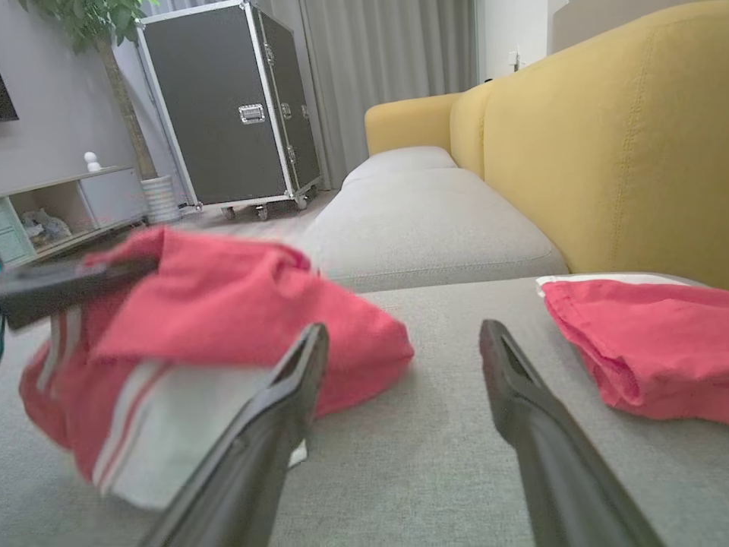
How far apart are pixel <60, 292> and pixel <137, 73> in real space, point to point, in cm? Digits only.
393.6
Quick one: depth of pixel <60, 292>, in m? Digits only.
0.219
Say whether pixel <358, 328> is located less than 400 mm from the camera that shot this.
yep
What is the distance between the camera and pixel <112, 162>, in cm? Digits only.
316.6
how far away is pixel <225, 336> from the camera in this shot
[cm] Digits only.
21.6
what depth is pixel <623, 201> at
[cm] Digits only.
52.6
